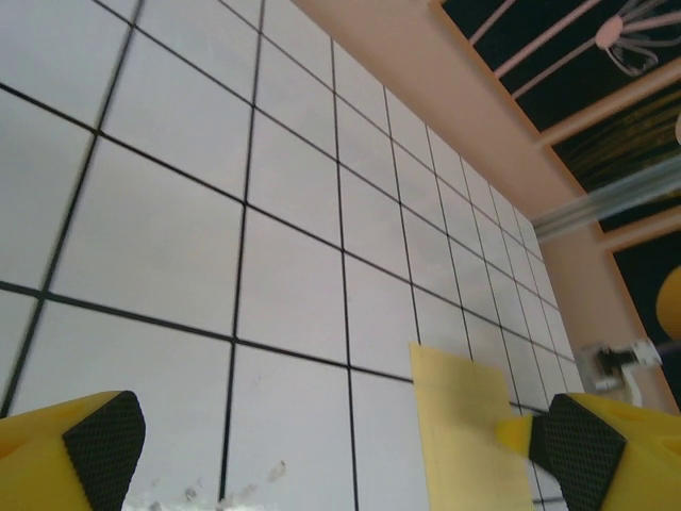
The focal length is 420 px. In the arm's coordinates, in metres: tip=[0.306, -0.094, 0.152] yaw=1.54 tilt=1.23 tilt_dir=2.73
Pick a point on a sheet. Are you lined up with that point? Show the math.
Sheet: pixel (463, 416)
Where the gripper would land, going straight down: (97, 472)
Error right in the image ≈ 0.313 m
Error up in the image ≈ 0.079 m
Image right, in the arm's axes = (cos(yaw), sin(yaw)) = (cos(1.54), sin(1.54)) = (0.031, 1.000)
Image up, in the arm's axes = (-sin(yaw), cos(yaw)) = (-1.000, 0.031)
Move = error right × image right + error up × image up = 0.313 × (0.031, 1.000) + 0.079 × (-1.000, 0.031) = (-0.069, 0.315) m
Goal = tip + move = (0.306, -0.094) + (-0.069, 0.315) = (0.237, 0.221) m
Length of the move = √((-0.069)² + 0.315²) = 0.322 m
Lined up (within 0.02 m)? 0.322 ≥ 0.02, so no
